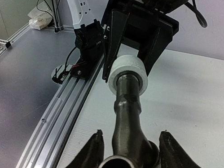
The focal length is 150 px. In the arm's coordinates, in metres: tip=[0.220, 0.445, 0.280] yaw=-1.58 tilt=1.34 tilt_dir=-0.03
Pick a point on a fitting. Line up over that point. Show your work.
Fitting: pixel (127, 70)
Where the gripper would land: (134, 139)
Error right in the image ~ -0.006 m
Error up in the image ~ 0.064 m
Image right, in the arm's axes = (cos(yaw), sin(yaw)) = (cos(-1.58), sin(-1.58)) = (-0.009, -1.000)
Image up, in the arm's axes = (-sin(yaw), cos(yaw)) = (1.000, -0.009)
Move = error right * image right + error up * image up = -0.006 * (-0.009, -1.000) + 0.064 * (1.000, -0.009) = (0.064, 0.005) m
New position = tip + move = (0.220, 0.445) + (0.064, 0.005) = (0.284, 0.450) m
Length of the move = sqrt(0.064**2 + 0.005**2) = 0.064 m
Lined up to begin with (within 0.02 m)? 0.064 >= 0.02, so no
